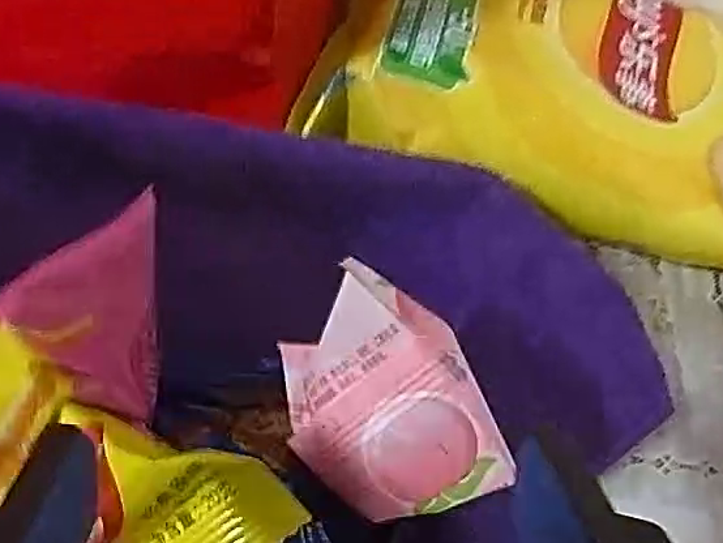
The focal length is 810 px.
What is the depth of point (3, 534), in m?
0.085
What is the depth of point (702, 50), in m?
0.253
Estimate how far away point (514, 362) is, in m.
0.196
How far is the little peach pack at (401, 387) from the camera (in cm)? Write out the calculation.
True span ≈ 4.0 cm
Edges: (288, 441), (465, 358)
Span in pixels = √((465 − 288)² + (441 − 358)²) = 195 px
Depth = focal length × true span / span in pixels = 810 × 4.0 / 195 = 16.6 cm
